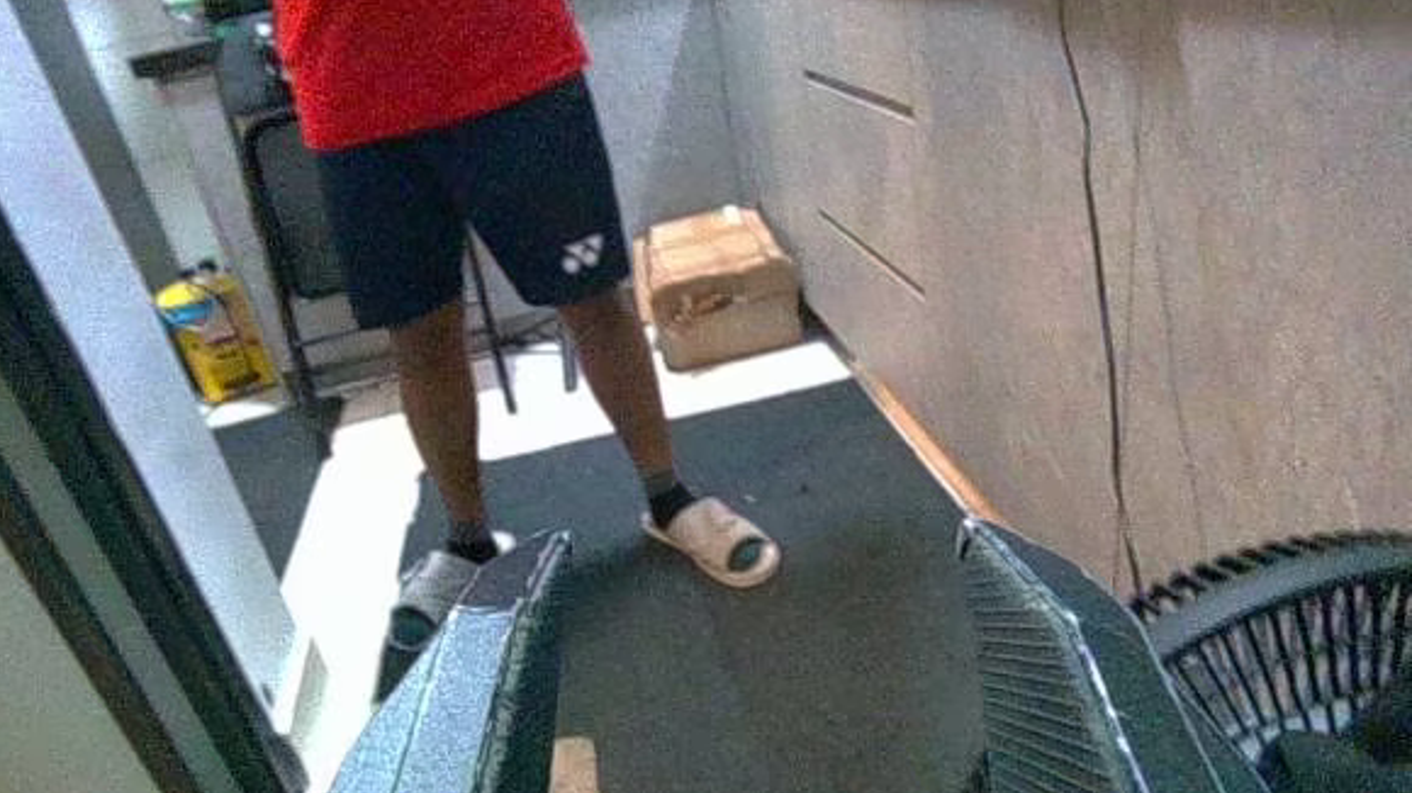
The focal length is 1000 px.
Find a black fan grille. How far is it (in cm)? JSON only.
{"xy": [1279, 636], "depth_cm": 36.5}
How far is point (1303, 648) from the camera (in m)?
0.366
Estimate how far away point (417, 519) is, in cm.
166.2
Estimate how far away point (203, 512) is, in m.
1.100
